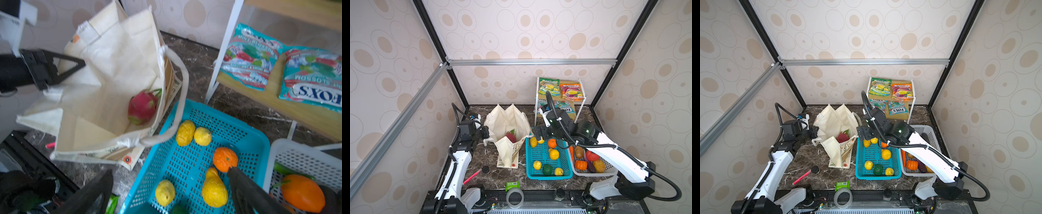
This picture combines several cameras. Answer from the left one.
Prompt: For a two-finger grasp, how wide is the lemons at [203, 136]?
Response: 2.1 inches

